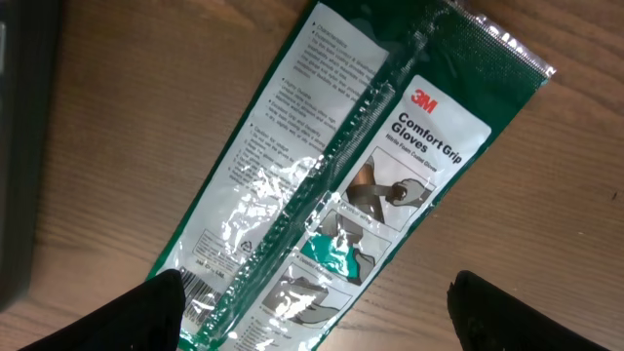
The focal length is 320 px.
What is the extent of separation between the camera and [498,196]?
0.688 ft

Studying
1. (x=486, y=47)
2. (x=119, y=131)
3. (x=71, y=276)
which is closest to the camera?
(x=486, y=47)

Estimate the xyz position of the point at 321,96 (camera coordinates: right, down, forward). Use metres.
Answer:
(0.004, -0.046, 0.184)

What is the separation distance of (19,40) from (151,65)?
0.198ft

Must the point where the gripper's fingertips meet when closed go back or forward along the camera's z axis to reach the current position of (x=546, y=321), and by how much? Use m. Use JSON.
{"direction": "back", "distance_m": 0.032}

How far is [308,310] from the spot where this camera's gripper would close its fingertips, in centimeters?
13.9

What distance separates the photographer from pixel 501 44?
17.7 cm

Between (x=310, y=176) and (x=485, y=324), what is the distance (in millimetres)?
132

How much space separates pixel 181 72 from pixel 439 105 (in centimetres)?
15.7

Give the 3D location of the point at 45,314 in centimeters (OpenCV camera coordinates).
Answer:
(-21.9, 11.2, 25.5)

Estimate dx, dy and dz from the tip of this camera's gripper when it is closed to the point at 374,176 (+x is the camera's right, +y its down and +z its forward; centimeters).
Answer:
(3.7, -3.3, 9.7)

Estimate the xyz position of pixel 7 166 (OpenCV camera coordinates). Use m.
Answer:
(-0.175, -0.006, 0.179)

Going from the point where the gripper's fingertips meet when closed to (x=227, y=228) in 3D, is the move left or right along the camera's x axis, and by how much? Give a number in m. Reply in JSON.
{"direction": "left", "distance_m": 0.057}

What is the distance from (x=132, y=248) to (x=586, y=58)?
323 mm

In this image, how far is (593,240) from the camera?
21.6cm

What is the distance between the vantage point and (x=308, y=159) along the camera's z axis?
0.192 metres

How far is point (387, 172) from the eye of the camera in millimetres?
191

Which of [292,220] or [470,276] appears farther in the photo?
[292,220]

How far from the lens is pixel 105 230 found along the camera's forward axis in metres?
0.230

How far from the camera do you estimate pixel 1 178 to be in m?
0.178

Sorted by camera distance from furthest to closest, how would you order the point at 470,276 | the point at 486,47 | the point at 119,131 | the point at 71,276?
1. the point at 71,276
2. the point at 119,131
3. the point at 486,47
4. the point at 470,276

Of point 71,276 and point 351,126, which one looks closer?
point 351,126

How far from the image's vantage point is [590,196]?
0.207m

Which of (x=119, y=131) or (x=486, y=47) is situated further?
(x=119, y=131)

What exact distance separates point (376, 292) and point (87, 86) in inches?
9.53

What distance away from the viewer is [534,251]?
22.0 centimetres

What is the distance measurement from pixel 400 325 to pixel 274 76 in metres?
0.203
